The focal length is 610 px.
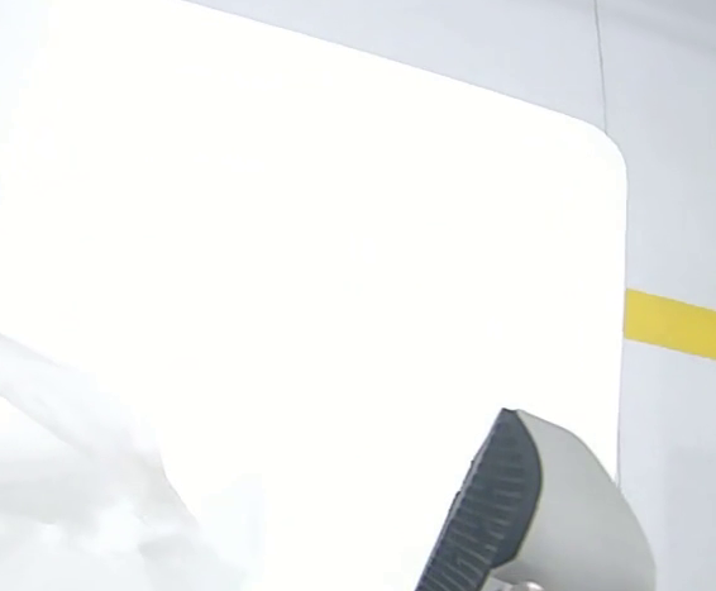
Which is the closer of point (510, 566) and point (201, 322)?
point (510, 566)

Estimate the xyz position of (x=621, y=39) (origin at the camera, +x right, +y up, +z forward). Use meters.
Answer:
(0.536, 0.517, 1.488)

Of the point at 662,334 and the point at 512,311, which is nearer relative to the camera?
the point at 512,311

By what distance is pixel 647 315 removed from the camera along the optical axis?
47.08 inches

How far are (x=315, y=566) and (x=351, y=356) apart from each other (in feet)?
0.332

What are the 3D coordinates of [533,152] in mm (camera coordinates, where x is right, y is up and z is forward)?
(97, 78, 398)

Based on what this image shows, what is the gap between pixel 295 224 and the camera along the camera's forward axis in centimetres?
32.8

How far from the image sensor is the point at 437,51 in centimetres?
129.1

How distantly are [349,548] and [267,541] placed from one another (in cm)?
3.8

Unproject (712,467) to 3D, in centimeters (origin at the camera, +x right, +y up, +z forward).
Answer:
(57.0, -28.8, 110.4)

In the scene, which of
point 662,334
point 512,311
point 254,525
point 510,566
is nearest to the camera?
point 510,566

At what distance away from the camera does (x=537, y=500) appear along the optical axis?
0.281 feet

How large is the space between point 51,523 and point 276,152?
0.220m

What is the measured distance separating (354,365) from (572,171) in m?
0.186

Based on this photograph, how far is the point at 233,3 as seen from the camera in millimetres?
1178

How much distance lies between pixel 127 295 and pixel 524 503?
23.8 centimetres

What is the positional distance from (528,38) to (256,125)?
1186mm

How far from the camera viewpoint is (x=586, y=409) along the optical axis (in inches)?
13.49

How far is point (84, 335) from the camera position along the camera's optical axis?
26.9cm

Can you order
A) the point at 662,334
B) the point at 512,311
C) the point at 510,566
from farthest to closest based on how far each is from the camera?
the point at 662,334
the point at 512,311
the point at 510,566

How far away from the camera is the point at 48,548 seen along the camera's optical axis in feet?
0.749

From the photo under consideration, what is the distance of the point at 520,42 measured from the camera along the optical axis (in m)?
1.378
